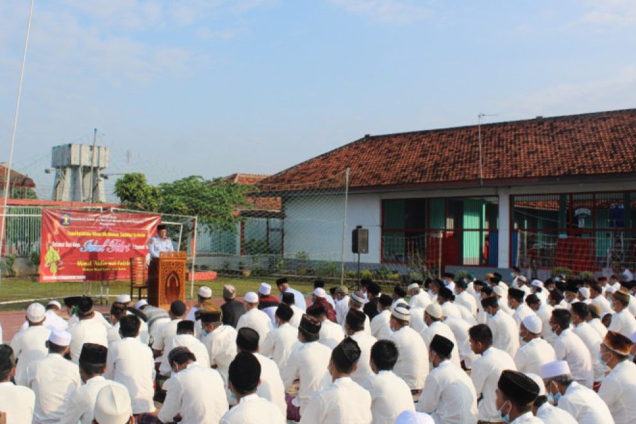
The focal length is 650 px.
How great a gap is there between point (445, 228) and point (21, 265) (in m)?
14.0

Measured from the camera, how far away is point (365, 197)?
23921 mm

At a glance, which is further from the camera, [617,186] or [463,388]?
[617,186]

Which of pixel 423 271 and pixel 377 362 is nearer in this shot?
pixel 377 362

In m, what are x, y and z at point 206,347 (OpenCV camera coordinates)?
(-1.15, 1.39, 6.65)

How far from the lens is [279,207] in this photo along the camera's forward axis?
27.6 m

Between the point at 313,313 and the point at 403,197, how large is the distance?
15861 mm

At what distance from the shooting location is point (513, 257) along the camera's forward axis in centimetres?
2013

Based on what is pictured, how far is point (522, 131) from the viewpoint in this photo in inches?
913

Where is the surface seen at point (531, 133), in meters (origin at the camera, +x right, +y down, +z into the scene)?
(7.46, -2.73, 22.71)

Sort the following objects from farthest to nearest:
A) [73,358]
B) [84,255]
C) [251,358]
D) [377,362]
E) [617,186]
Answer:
[617,186], [84,255], [73,358], [377,362], [251,358]

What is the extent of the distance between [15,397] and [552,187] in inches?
716

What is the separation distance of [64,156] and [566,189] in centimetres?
1775

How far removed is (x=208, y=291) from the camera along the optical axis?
8.83m

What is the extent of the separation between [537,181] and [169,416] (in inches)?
656

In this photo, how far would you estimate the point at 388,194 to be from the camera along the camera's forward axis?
23.3m

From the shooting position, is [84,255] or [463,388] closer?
[463,388]

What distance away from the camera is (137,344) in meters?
5.81

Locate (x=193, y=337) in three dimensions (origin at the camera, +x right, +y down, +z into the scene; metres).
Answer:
(-1.17, 1.19, 6.10)

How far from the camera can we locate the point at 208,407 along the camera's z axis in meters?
4.94

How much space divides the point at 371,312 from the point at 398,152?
631 inches

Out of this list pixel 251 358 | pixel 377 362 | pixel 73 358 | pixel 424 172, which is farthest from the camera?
pixel 424 172

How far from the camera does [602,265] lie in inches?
724
